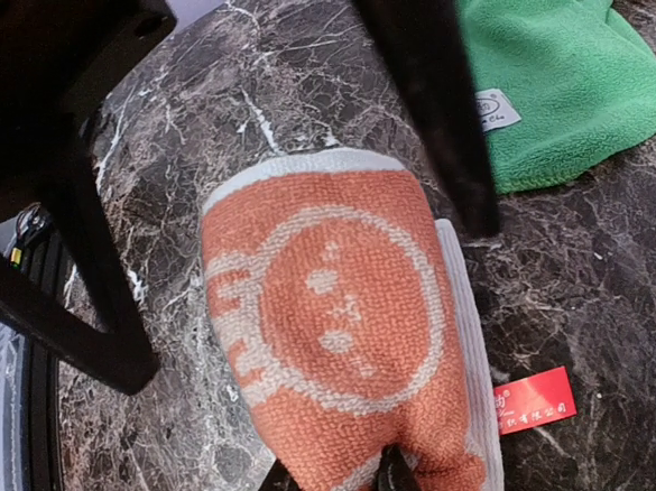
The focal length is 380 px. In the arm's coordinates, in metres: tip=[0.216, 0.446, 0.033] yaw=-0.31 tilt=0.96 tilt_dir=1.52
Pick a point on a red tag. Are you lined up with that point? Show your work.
Red tag: pixel (535, 400)
Going straight down, the gripper lands at: (368, 460)
Offset right in the picture ~ 0.056 m
Offset up in the picture ~ 0.015 m
Picture right, in the arm's axes = (cos(yaw), sin(yaw)) = (cos(-0.31), sin(-0.31)) = (0.952, -0.305)
Picture up, in the arm's axes = (-sin(yaw), cos(yaw)) = (0.305, 0.952)
Move = offset right * picture right + offset up * picture up = 0.056 * (0.952, -0.305) + 0.015 * (0.305, 0.952) = (0.058, -0.003) m
Target = tip + move = (0.216, 0.446) + (0.058, -0.003) = (0.274, 0.443) m
Length of the move = sqrt(0.058**2 + (-0.003)**2) = 0.058 m
Lined up (within 0.02 m)? 0.058 >= 0.02, so no
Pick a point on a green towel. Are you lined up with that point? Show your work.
Green towel: pixel (588, 86)
Going straight down, the gripper lands at: (368, 460)
Offset right in the picture ~ 0.116 m
Offset up in the picture ~ 0.140 m
Picture right, in the arm's axes = (cos(yaw), sin(yaw)) = (cos(-0.31), sin(-0.31)) = (0.952, -0.305)
Picture up, in the arm's axes = (-sin(yaw), cos(yaw)) = (0.305, 0.952)
Move = offset right * picture right + offset up * picture up = 0.116 * (0.952, -0.305) + 0.140 * (0.305, 0.952) = (0.153, 0.098) m
Target = tip + move = (0.216, 0.446) + (0.153, 0.098) = (0.369, 0.544) m
Length of the move = sqrt(0.153**2 + 0.098**2) = 0.182 m
Lined up (within 0.02 m)? 0.182 >= 0.02, so no
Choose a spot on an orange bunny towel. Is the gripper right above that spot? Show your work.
Orange bunny towel: pixel (331, 305)
Going straight down, the gripper lands at: (368, 460)
Offset right in the picture ~ 0.009 m (as if seen from straight overhead; perspective puts the point's pixel left of the landing spot)
Offset up in the picture ~ 0.035 m
Picture right, in the arm's axes = (cos(yaw), sin(yaw)) = (cos(-0.31), sin(-0.31)) = (0.952, -0.305)
Picture up, in the arm's axes = (-sin(yaw), cos(yaw)) = (0.305, 0.952)
Move = offset right * picture right + offset up * picture up = 0.009 * (0.952, -0.305) + 0.035 * (0.305, 0.952) = (0.019, 0.031) m
Target = tip + move = (0.216, 0.446) + (0.019, 0.031) = (0.235, 0.477) m
Length of the move = sqrt(0.019**2 + 0.031**2) = 0.036 m
Lined up (within 0.02 m)? 0.036 >= 0.02, so no
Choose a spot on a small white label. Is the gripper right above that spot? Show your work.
Small white label: pixel (498, 114)
Going straight down, the gripper lands at: (368, 460)
Offset right in the picture ~ 0.070 m
Offset up in the picture ~ 0.137 m
Picture right, in the arm's axes = (cos(yaw), sin(yaw)) = (cos(-0.31), sin(-0.31)) = (0.952, -0.305)
Picture up, in the arm's axes = (-sin(yaw), cos(yaw)) = (0.305, 0.952)
Move = offset right * picture right + offset up * picture up = 0.070 * (0.952, -0.305) + 0.137 * (0.305, 0.952) = (0.108, 0.109) m
Target = tip + move = (0.216, 0.446) + (0.108, 0.109) = (0.324, 0.555) m
Length of the move = sqrt(0.108**2 + 0.109**2) = 0.153 m
Lined up (within 0.02 m)? 0.153 >= 0.02, so no
